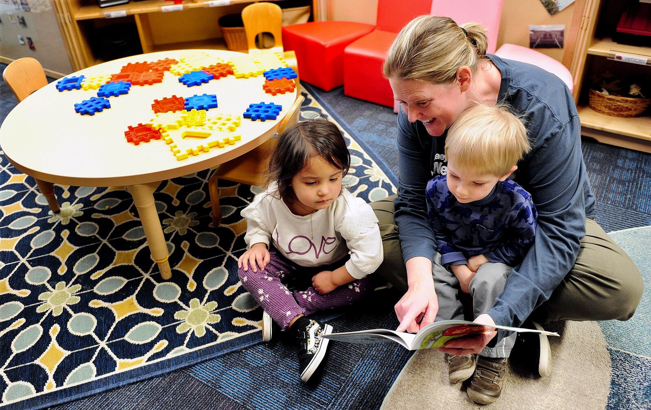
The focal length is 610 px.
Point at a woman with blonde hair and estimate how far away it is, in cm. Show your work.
Location: (543, 172)
Edge pixels: (431, 16), (549, 372)
Span in pixels = √((549 - 431)² + (372 - 16)²) = 375 px
Actual span ≈ 77.8 cm
Distance from the camera = focal length × actual span / span in pixels = 610 × 77.8 / 375 = 126.6 cm
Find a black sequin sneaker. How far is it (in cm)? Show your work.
Location: (311, 345)
Edge pixels: (306, 380), (312, 320)
Span in pixels = √((312 - 306)² + (380 - 320)²) = 60 px
Actual span ≈ 14.0 cm
Distance from the camera = focal length × actual span / span in pixels = 610 × 14.0 / 60 = 142.3 cm
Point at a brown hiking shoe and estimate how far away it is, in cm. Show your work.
Location: (488, 379)
Edge pixels: (478, 402), (497, 357)
Span in pixels = √((497 - 478)² + (402 - 357)²) = 49 px
Actual span ≈ 10.6 cm
Distance from the camera = focal length × actual span / span in pixels = 610 × 10.6 / 49 = 132.0 cm
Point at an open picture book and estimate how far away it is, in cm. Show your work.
Location: (426, 334)
Edge pixels: (326, 338), (556, 334)
Span in pixels = √((556 - 326)² + (338 - 334)²) = 230 px
Actual span ≈ 40.6 cm
Distance from the camera = focal length × actual span / span in pixels = 610 × 40.6 / 230 = 107.7 cm
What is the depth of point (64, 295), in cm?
162.7
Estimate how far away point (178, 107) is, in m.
1.697
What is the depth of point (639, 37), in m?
2.086
